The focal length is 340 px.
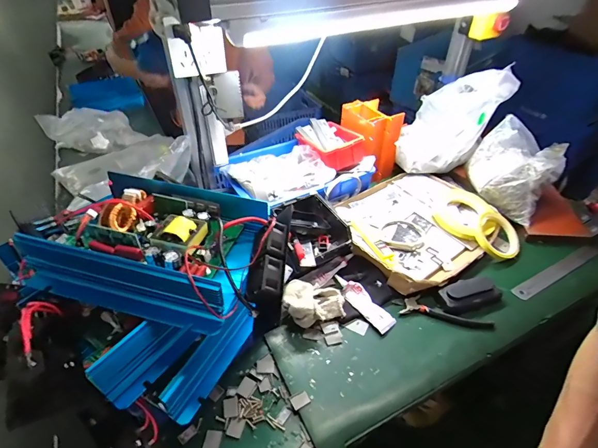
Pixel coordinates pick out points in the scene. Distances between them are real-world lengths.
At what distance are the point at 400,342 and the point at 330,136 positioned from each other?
45.8 cm

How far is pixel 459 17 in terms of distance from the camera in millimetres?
745

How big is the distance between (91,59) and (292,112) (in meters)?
1.030

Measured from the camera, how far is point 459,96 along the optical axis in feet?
2.469

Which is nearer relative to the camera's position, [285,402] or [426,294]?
[285,402]

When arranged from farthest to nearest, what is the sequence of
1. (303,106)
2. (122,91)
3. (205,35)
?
(303,106), (122,91), (205,35)

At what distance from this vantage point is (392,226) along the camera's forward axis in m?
0.672

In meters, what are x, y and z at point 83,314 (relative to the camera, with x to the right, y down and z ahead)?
(-0.240, 0.101, 0.383)

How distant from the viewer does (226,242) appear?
1.332 feet

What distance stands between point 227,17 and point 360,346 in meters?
0.489

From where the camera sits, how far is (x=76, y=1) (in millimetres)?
2181

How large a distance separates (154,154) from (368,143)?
519 millimetres

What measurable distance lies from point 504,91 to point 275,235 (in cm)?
63.0

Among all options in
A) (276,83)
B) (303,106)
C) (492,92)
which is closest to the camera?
(492,92)

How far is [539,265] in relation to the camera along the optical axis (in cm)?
61.9

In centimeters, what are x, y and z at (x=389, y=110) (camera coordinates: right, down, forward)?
(53.7, -67.5, 203.8)

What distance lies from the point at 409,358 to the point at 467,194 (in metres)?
0.389

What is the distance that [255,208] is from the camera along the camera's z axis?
1.365ft

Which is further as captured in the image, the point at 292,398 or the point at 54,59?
the point at 54,59

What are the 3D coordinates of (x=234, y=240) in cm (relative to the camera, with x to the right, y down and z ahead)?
(-7.7, 1.9, 40.9)

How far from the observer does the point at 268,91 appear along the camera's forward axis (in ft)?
4.597

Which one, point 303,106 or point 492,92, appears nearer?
point 492,92

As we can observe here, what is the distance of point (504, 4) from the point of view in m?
0.612
